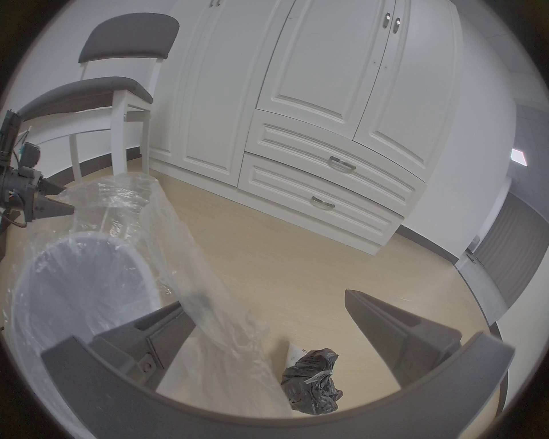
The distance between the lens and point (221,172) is six hundred eighty millimetres.
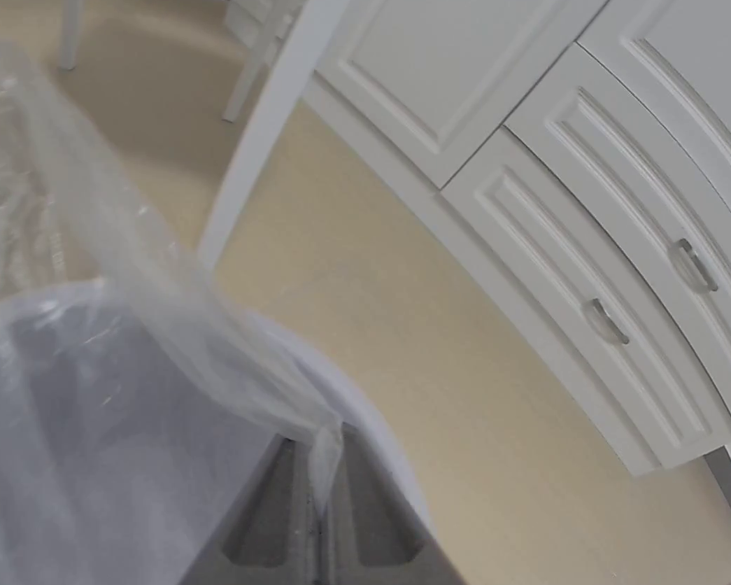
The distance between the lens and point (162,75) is five hundred fifty-nine millimetres.
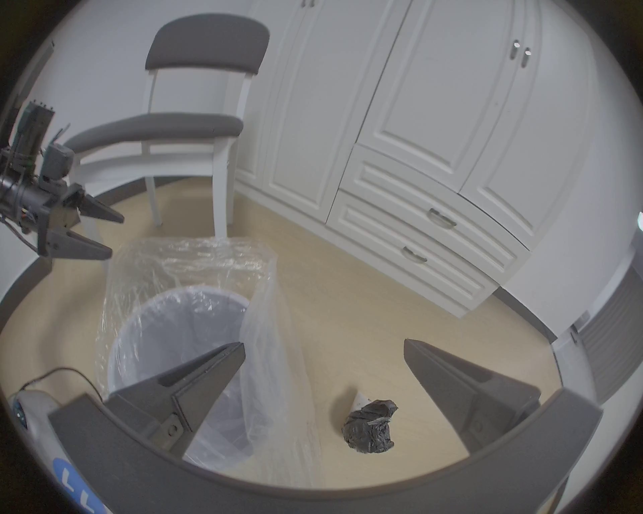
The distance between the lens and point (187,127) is one hundred seventy-nine millimetres.
